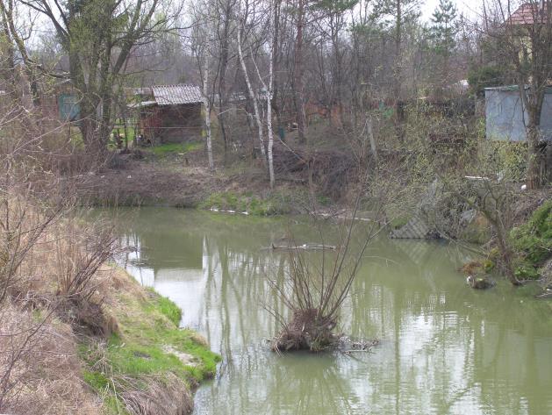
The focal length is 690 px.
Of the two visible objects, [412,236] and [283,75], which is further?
[283,75]

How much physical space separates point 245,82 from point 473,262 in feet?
60.2

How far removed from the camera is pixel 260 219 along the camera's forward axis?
27.2 m

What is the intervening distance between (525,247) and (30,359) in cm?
1301

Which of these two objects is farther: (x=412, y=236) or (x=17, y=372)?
(x=412, y=236)

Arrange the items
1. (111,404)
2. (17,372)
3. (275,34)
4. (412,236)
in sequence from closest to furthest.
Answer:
1. (17,372)
2. (111,404)
3. (412,236)
4. (275,34)

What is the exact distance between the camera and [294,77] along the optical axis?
32844 mm

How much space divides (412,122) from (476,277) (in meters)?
7.96

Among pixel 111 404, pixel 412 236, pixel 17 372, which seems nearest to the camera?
pixel 17 372

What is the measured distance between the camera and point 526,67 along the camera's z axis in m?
20.5

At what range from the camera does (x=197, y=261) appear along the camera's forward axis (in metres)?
20.2

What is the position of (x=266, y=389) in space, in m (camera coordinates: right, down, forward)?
(-0.15, 2.75, 10.39)

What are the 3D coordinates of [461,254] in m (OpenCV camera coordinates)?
(5.45, 1.39, 20.22)

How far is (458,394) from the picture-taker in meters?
10.2

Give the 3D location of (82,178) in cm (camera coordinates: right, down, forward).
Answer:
(-358, -53, 1267)

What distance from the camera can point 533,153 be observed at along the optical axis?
18016 mm

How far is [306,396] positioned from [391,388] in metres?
1.29

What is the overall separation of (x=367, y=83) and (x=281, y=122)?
20.8ft

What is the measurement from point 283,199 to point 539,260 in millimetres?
13207

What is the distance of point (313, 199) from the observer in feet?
36.1

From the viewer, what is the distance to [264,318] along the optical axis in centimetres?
1368

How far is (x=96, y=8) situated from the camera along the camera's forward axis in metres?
29.1

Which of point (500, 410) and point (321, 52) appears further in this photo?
point (321, 52)
